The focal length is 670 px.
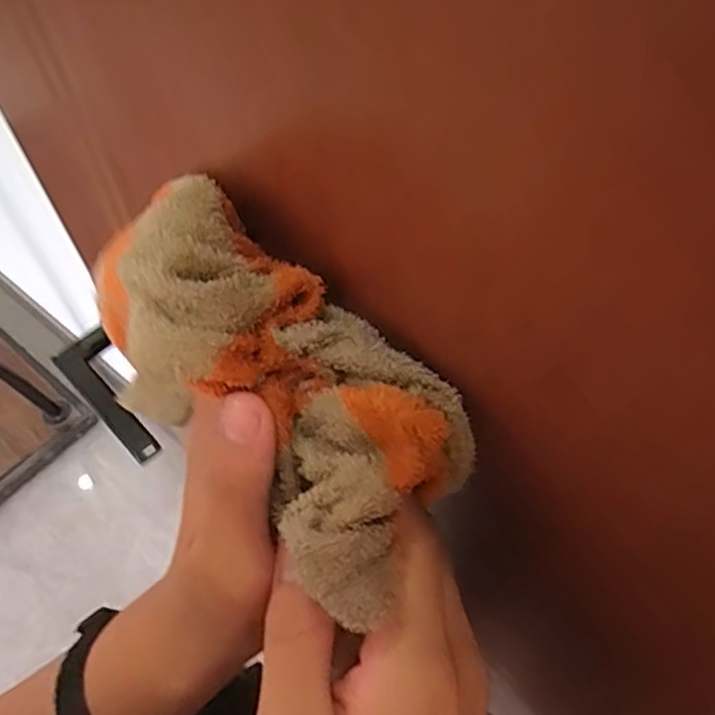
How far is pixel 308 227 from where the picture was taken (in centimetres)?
72.9

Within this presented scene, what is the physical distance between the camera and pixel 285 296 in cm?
21.6

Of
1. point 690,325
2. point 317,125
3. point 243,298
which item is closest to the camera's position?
point 243,298

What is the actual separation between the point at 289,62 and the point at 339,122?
0.326 ft

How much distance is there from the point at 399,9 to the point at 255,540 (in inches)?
20.14

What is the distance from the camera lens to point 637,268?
80.4cm

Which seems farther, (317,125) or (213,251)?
(317,125)

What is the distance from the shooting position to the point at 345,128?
654mm

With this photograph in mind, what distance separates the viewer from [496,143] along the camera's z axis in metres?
0.730

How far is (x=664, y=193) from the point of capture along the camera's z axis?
77.8 centimetres

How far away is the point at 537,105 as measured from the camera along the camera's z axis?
71.5 centimetres

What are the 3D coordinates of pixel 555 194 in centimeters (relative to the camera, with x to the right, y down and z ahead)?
(22.9, -18.8, 77.7)

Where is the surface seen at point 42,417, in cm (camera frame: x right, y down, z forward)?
(-77.5, 14.9, 165.2)

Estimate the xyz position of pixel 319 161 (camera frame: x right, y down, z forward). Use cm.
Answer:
(-3.7, -19.5, 66.8)

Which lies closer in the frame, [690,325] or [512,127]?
[512,127]

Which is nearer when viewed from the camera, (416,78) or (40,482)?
(416,78)

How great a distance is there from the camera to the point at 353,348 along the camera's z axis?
0.212m

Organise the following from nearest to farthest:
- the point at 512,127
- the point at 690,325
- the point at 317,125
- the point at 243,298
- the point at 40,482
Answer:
the point at 243,298 < the point at 317,125 < the point at 512,127 < the point at 690,325 < the point at 40,482

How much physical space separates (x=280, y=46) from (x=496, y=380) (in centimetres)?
47.4

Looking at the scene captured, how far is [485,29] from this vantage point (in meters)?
0.637

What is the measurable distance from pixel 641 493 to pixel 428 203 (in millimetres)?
429

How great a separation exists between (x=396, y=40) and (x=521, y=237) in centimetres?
28.6

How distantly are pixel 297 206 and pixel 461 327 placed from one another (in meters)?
0.254
